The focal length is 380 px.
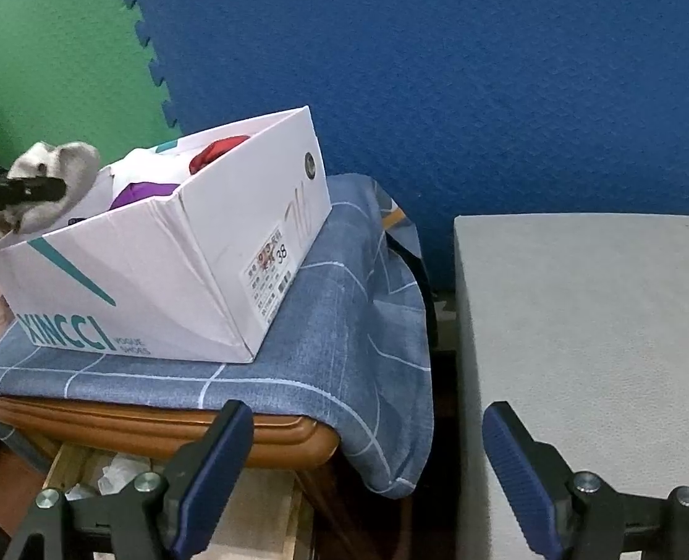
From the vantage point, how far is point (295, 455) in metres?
0.184

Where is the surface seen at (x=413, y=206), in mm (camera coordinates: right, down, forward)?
(99, -108, 540)

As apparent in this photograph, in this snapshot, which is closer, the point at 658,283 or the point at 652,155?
the point at 658,283

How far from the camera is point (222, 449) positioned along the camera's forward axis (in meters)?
0.086

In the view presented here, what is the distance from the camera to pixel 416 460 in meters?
0.279

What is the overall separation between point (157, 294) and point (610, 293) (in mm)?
326

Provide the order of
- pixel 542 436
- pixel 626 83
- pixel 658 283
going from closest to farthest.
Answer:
1. pixel 542 436
2. pixel 658 283
3. pixel 626 83

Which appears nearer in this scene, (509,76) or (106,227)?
(106,227)

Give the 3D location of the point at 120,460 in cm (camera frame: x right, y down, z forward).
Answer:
(-29.4, 22.6, 39.1)

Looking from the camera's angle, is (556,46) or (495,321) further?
(556,46)

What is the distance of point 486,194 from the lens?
50.5 centimetres

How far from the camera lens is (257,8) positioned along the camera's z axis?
0.402 metres

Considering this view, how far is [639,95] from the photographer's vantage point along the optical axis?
1.168 feet

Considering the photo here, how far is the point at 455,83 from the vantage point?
426 mm

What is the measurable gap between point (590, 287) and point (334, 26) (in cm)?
41.7

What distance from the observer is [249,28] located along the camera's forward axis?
1.382 ft

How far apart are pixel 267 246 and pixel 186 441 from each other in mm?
136

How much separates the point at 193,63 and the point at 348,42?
0.229 m

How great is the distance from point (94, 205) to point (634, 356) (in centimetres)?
56.1

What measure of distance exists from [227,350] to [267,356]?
25mm

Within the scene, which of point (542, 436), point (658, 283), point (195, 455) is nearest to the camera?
point (195, 455)

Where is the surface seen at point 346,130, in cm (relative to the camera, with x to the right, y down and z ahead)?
(0.1, -20.5, 49.3)

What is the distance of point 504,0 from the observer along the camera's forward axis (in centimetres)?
34.3
